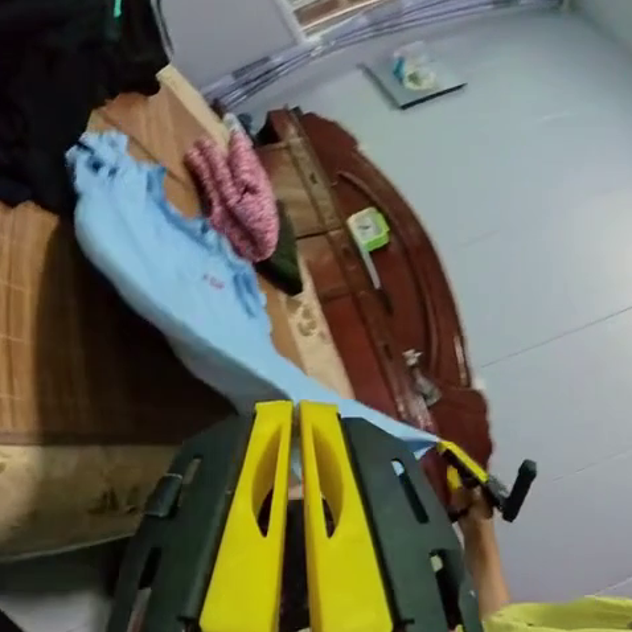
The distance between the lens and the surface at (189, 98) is 1.4 metres.
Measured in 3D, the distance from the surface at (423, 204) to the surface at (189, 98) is 1.2 metres.
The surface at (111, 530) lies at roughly 0.3 metres from the camera.
